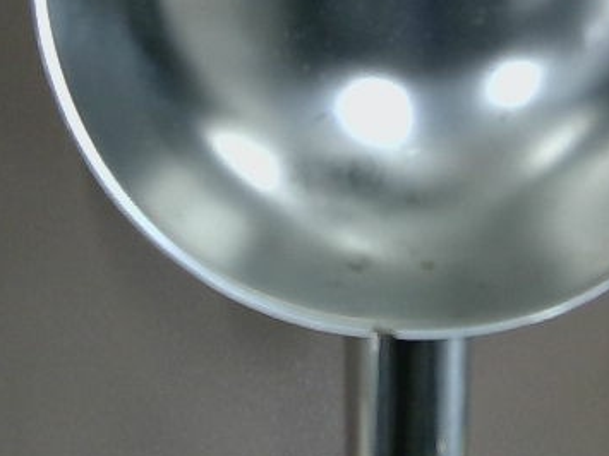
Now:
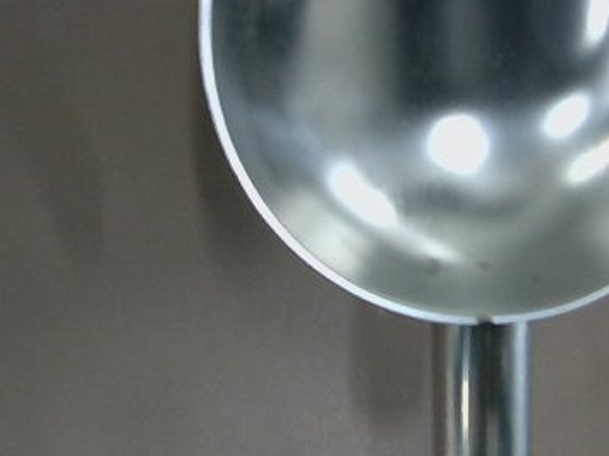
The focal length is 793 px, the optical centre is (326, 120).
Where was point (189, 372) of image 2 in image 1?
[142, 340]
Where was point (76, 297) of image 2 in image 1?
[9, 259]
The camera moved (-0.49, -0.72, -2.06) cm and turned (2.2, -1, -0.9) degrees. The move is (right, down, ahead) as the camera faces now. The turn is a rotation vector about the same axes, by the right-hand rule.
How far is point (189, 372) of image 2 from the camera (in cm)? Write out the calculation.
Same point in image 1: (142, 340)
Lens distortion: small
Without the rotation = (142, 340) rotated by (-2.2, 1, 0.9) degrees = (151, 369)
Parallax in x = 151 - 189 = -38 px
Pixels from centre = 151 - 326 = -175 px
Depth = (focal length * move right - pixels from centre * move ahead) / parallax = (793 * (-0.49) - (-175) * (-2.06)) / (-38) = (-388.57 - 360.5) / (-38) = -749.07 / (-38) = 19.7 cm
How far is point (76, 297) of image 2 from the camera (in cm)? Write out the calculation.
Same point in image 1: (9, 259)
Lens distortion: small
Without the rotation = (9, 259) rotated by (-2.2, 1, 0.9) degrees = (20, 285)
Parallax in x = 20 - 76 = -56 px
Pixels from centre = 20 - 326 = -306 px
Depth = (focal length * move right - pixels from centre * move ahead) / parallax = (793 * (-0.49) - (-306) * (-2.06)) / (-56) = (-388.57 - 630.36) / (-56) = -1018.93 / (-56) = 18.2 cm
